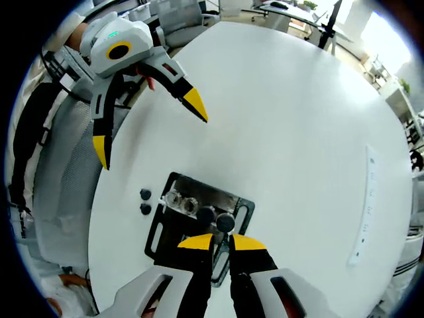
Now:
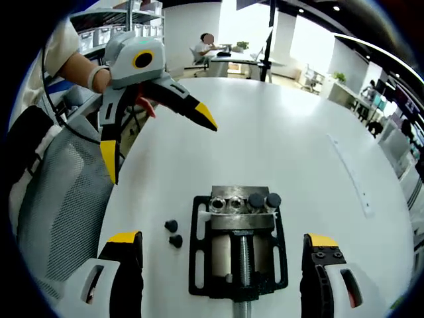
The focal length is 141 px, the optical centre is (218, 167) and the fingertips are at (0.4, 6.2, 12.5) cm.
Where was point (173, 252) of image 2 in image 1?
[142, 216]
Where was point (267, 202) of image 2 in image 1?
[216, 223]
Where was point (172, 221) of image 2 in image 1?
[146, 191]
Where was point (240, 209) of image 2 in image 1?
[192, 212]
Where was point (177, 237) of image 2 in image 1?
[146, 207]
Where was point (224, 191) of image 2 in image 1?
[188, 186]
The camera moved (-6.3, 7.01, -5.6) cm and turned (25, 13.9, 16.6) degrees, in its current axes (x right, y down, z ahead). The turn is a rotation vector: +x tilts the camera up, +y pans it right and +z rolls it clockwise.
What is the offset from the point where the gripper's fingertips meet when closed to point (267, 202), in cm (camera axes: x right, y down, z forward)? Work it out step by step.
Match in image 1: (216, 223)
Lens distortion: small
With the camera's turn undone = (216, 223) rotated by (-25, -13.9, -16.6) degrees = (208, 322)
Shift in y = 322 − 202 = 120 px
Pixels from centre = 322 − 167 = 155 px
Depth = (focal length × move down − pixels from centre × move ahead) ÷ shift = (141 × 7.01 − 155 × (-5.6)) ÷ 120 = (988.41 − (-868)) ÷ 120 = 1856.41 ÷ 120 = 15.5 cm
Right of the camera ≈ 5.8 cm
Down from the camera ≈ 4.0 cm
Offset = (right, down, depth) − fingertips = (5.8, 4.0, 15.5) − (0.4, 6.2, 12.5) = (5.4, -2.2, 3.0) cm
Between the fingers? no
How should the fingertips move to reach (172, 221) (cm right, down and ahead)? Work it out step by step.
Match in image 1: (146, 191)
Lens distortion: small
With the camera's turn undone = (146, 191) rotated by (-25, -13.9, -16.6) degrees = (94, 317)
Shift in y = 317 − 221 = 96 px
Pixels from centre = 317 − 167 = 150 px
Depth = (focal length × move down − pixels from centre × move ahead) ÷ shift = (141 × 7.01 − 150 × (-5.6)) ÷ 96 = (988.41 − (-840)) ÷ 96 = 1828.41 ÷ 96 = 19.0 cm
Right of the camera ≈ -6.8 cm
Down from the camera ≈ 8.0 cm
Offset = (right, down, depth) − fingertips = (-6.8, 8.0, 19.0) − (0.4, 6.2, 12.5) = (-7.2, 1.8, 6.5) cm
Between the fingers? no
